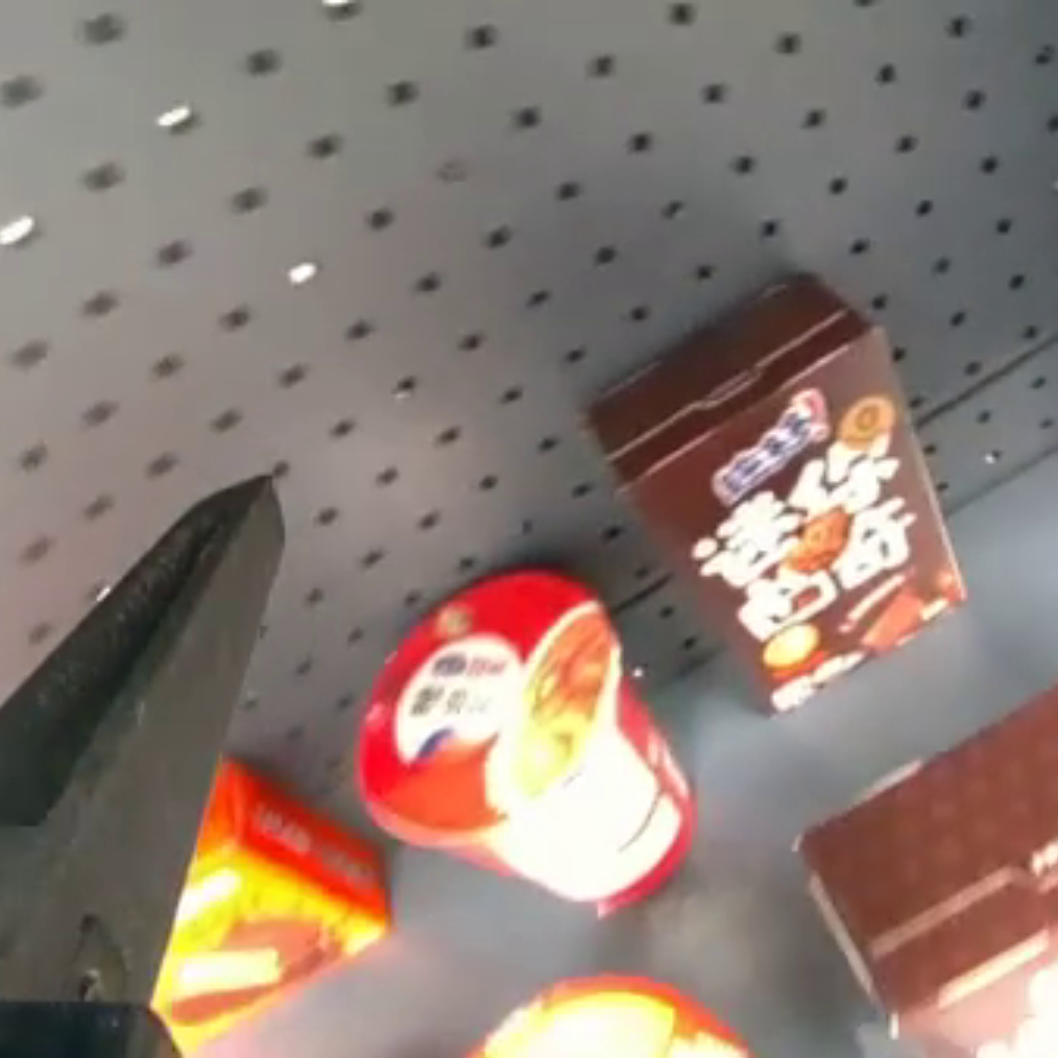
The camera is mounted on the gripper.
Question: the can @ (518,762), width
Tell me briefly.
Answer: For the can @ (518,762), the width is 0.119 m.

